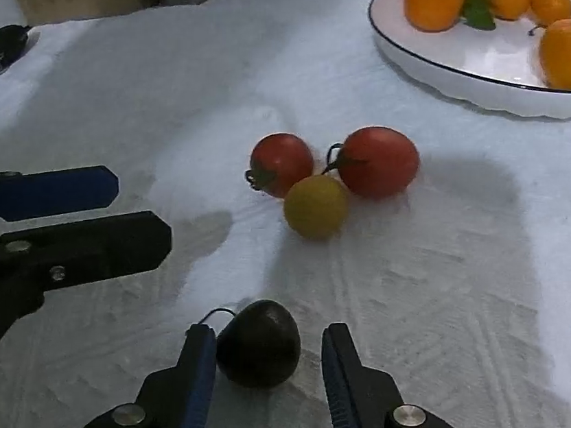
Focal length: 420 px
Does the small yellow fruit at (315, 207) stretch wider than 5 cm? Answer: No
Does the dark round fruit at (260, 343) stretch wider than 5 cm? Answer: No
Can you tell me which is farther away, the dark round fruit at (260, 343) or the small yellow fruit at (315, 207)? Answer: The small yellow fruit
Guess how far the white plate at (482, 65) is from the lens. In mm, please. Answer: Approx. 208 mm
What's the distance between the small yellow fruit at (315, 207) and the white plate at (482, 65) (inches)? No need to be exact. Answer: Approx. 6 in
